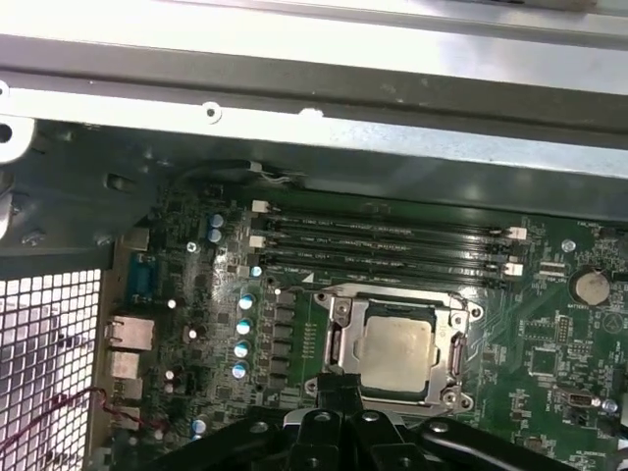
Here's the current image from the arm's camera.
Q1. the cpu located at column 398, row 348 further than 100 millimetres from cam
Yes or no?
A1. yes

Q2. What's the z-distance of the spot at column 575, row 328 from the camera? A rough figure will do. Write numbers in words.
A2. two hundred thirty-five millimetres

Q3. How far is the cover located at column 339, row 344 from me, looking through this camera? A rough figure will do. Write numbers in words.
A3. two hundred thirty-one millimetres

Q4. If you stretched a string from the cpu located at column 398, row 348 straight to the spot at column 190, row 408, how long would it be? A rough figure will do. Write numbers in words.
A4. one hundred thirty-two millimetres

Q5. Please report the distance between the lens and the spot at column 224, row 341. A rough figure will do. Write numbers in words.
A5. two hundred thirty-eight millimetres

